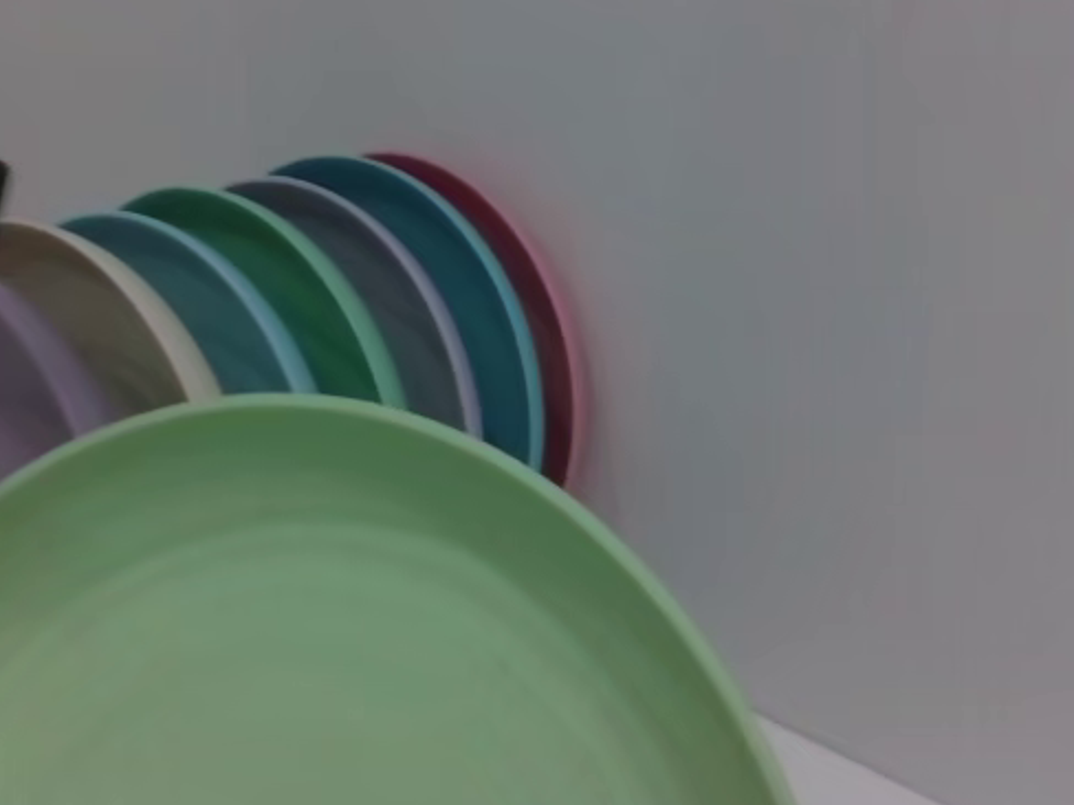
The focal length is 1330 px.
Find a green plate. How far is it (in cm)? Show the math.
Pixel: (322, 311)
Edge pixels: (179, 187), (404, 397)
Span in pixels = sqrt((404 - 179)**2 + (397 - 187)**2) = 308 px
Physical span ~ 10.4 cm
Distance from the camera = focal length * physical span / span in pixels = 1330 * 10.4 / 308 = 44.9 cm
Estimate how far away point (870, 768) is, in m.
0.49
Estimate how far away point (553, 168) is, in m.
0.49
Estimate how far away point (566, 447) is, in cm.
49.1
